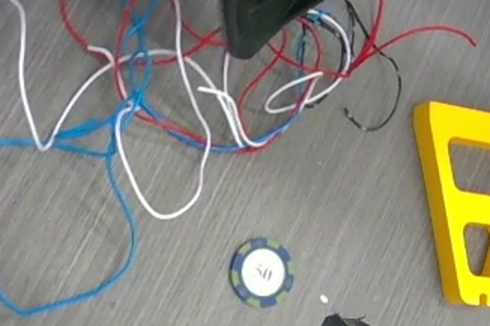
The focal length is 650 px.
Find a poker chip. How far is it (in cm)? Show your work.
Location: (262, 268)
Edge pixels: (262, 238), (262, 307)
Size in the image = 307 - 238 = 69 px
Actual size: about 4.0 cm
Depth = focal length * actual size / size in the image = 650 * 4.0 / 69 = 37.7 cm
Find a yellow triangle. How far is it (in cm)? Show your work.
Location: (447, 125)
Edge pixels: (447, 298), (483, 112)
Size in the image = sqrt((483 - 447)^2 + (298 - 112)^2) = 189 px
Actual size: about 12.2 cm
Depth = focal length * actual size / size in the image = 650 * 12.2 / 189 = 42.0 cm
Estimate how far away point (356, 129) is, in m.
0.405
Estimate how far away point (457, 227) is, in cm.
40.5
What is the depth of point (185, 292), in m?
0.366
